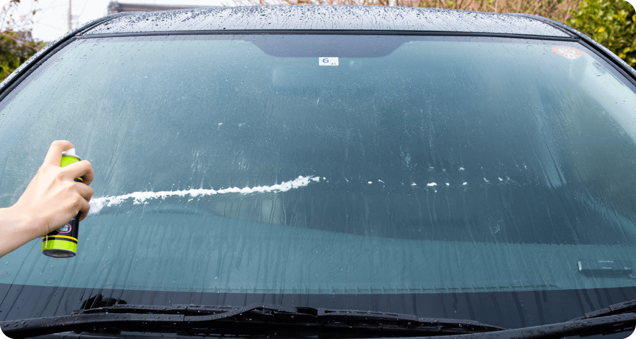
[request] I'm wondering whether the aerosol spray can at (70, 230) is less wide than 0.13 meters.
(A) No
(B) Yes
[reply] B
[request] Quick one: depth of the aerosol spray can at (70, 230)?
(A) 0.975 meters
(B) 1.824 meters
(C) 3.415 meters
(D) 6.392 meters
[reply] A
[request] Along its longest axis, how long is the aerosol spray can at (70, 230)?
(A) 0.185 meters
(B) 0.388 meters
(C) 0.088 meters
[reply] A
